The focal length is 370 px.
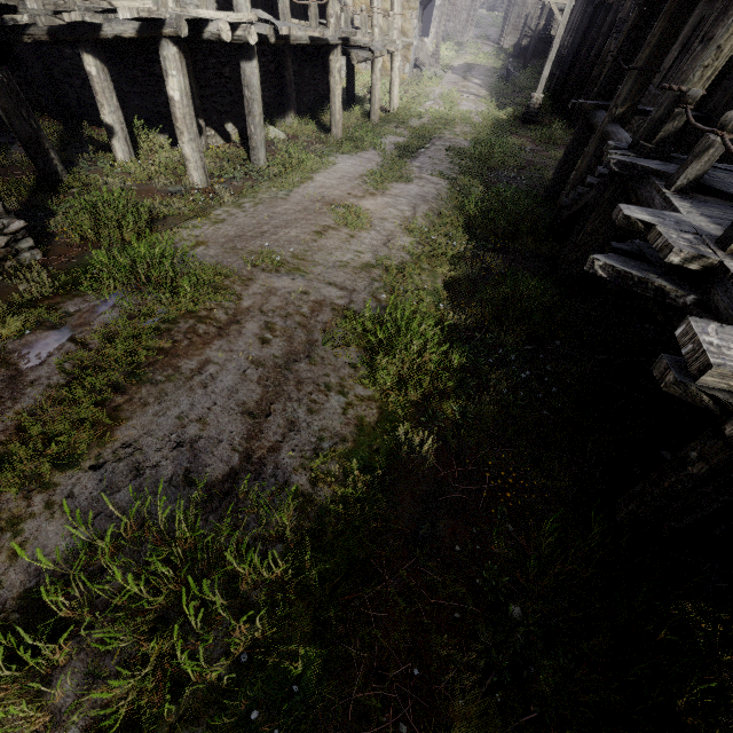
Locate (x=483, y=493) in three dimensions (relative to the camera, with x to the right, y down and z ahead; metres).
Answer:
(1.07, 1.16, 3.35)

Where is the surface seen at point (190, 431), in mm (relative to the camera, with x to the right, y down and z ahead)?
(-1582, 582, 3299)

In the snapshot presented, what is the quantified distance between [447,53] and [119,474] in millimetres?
44287

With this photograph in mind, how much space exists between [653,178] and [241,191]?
7233mm

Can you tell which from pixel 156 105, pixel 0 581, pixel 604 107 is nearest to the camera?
pixel 0 581

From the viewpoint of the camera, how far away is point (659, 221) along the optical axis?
350 centimetres

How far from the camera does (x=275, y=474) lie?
309 centimetres

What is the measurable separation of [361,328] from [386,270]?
177 centimetres

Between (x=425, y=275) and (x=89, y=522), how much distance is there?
529 cm

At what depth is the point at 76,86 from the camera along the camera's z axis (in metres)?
10.4

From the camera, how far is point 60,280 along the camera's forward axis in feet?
16.1

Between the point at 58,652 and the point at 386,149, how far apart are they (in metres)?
13.4

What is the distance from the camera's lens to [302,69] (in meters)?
14.1

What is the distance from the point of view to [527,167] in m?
12.8

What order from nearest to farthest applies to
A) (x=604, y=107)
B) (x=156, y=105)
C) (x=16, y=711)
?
1. (x=16, y=711)
2. (x=604, y=107)
3. (x=156, y=105)

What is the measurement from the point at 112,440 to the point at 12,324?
2.19 m

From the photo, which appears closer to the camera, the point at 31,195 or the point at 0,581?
the point at 0,581

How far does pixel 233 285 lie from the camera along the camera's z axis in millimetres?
5129

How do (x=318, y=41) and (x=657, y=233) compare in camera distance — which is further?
(x=318, y=41)

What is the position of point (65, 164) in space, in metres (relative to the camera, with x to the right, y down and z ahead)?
(-6.62, -4.45, 8.07)

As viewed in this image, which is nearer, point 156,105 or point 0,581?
point 0,581

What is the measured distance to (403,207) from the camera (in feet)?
26.7

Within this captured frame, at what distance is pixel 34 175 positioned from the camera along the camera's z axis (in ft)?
23.8
